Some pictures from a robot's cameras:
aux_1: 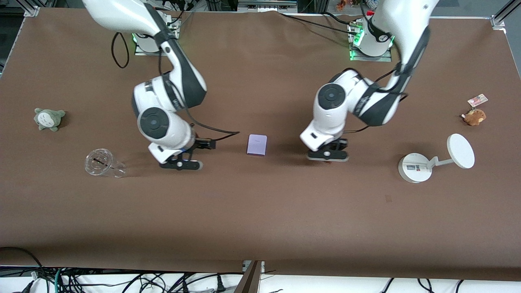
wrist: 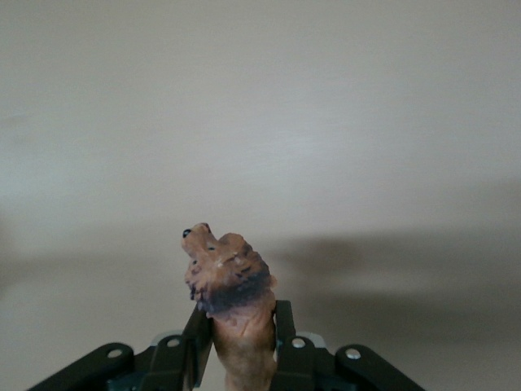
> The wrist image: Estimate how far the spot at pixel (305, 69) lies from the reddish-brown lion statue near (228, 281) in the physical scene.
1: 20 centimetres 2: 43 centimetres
1
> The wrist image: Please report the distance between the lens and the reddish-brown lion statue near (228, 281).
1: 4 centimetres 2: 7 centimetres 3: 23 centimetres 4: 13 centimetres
4
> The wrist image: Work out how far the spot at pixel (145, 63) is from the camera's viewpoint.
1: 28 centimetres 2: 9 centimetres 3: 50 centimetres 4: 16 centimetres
1
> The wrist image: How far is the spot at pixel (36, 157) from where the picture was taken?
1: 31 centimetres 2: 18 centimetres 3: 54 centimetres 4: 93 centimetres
1
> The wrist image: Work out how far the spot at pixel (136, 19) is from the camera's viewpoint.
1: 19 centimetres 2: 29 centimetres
2
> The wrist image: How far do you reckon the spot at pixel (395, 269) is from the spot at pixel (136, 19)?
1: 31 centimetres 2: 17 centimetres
1
